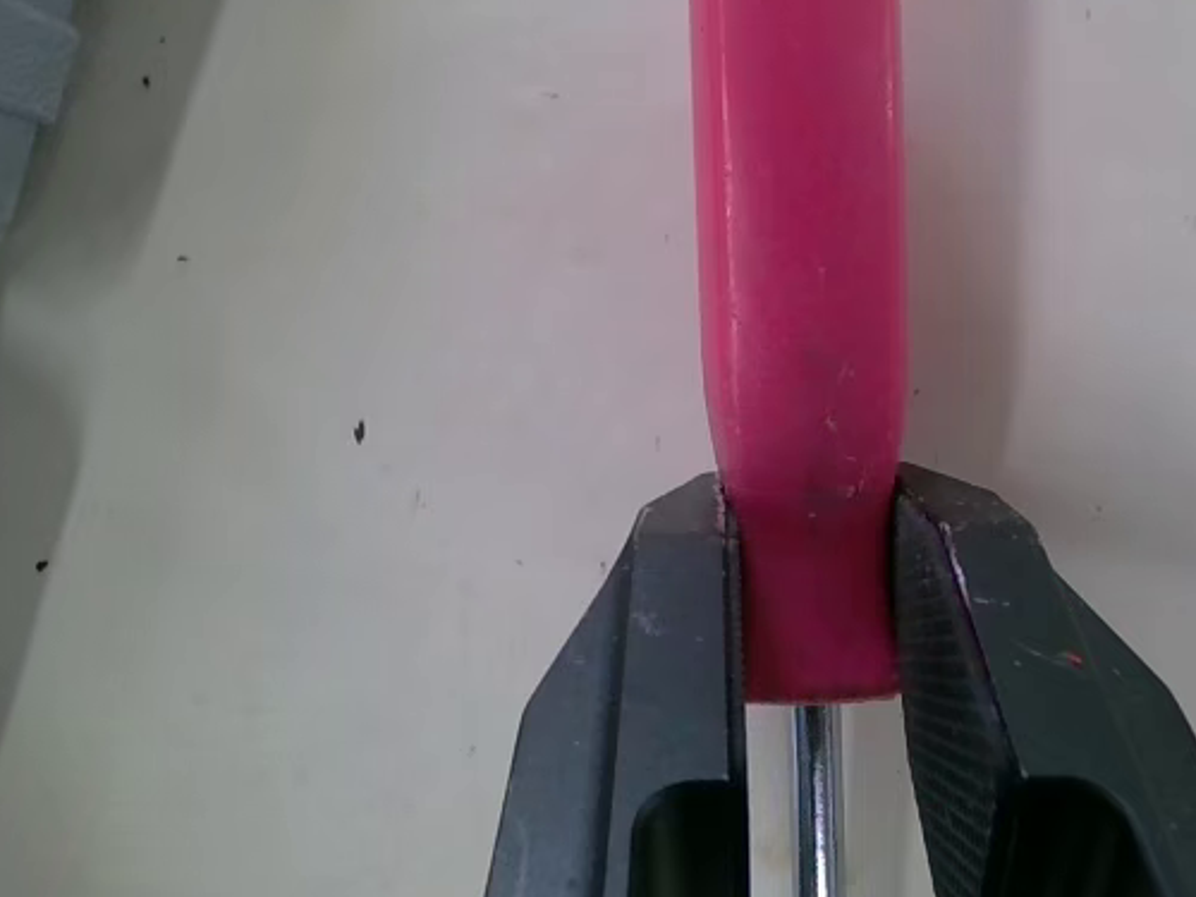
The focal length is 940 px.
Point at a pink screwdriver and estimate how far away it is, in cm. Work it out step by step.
Pixel: (785, 211)
Endpoints: (712, 427), (901, 421)
Size in the image = √((901 − 712)² + (427 − 421)²) = 189 px
Real size ≈ 1.8 cm
Distance = focal length × real size / size in the image = 940 × 1.8 / 189 = 9.0 cm
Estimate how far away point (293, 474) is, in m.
0.122
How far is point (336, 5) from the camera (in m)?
0.119
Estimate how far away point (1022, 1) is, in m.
0.102
